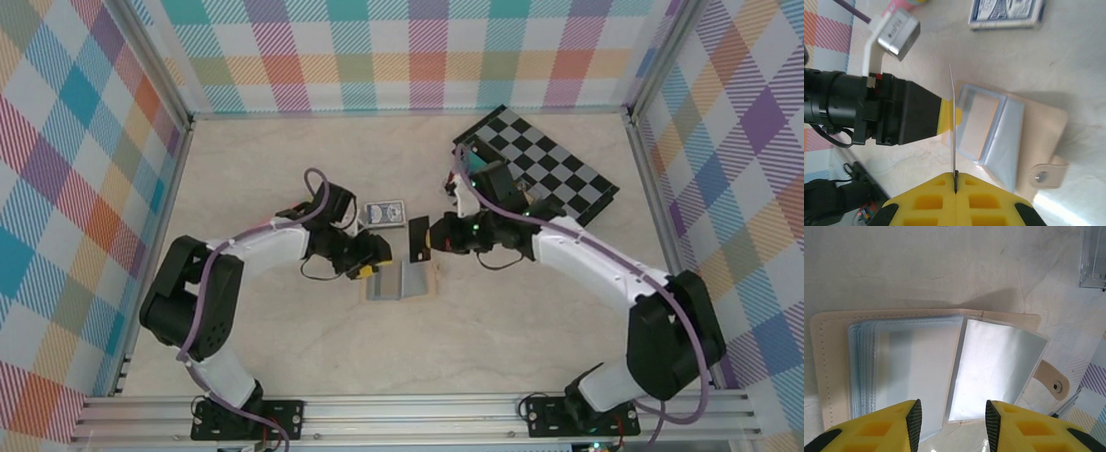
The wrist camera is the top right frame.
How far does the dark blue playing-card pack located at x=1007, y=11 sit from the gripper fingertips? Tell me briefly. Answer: About 7.7 inches straight-line.
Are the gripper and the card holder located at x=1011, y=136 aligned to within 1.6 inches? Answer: No.
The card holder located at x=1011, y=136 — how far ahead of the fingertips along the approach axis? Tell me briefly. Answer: The card holder located at x=1011, y=136: 4.4 inches.
